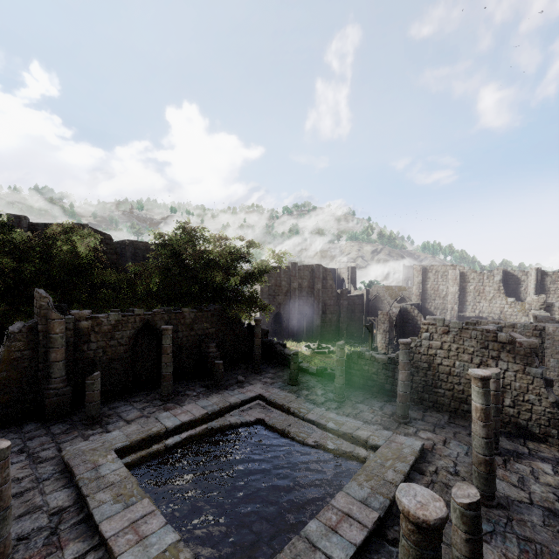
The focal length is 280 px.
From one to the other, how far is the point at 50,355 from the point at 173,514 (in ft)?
31.7

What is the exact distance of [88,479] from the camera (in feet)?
28.6

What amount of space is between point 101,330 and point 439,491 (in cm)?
1655

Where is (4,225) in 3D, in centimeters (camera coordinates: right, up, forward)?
(-1734, 339, 1764)

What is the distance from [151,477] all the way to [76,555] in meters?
3.11

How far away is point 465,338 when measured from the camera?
14.2 metres

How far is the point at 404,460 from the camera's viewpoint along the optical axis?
9992 mm

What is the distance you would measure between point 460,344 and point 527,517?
24.4 feet

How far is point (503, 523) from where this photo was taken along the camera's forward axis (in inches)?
313

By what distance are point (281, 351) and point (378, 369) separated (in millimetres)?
7922

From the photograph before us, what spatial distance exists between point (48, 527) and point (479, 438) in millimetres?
12559

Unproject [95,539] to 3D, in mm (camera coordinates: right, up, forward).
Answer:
(-4666, -6595, 7094)

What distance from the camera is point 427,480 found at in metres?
9.54

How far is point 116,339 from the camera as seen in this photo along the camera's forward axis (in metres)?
15.7

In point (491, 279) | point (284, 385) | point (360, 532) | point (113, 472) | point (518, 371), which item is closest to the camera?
point (360, 532)

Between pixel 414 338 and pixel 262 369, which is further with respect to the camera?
pixel 262 369

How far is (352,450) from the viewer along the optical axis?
38.4 ft

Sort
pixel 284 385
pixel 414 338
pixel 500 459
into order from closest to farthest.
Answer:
pixel 500 459, pixel 414 338, pixel 284 385

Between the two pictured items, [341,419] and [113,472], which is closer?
[113,472]

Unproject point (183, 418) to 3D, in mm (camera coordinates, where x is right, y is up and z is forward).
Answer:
(-4304, -6269, 12578)

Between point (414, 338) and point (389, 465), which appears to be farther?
point (414, 338)

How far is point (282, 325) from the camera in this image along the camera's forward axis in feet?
145

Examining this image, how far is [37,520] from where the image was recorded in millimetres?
7637
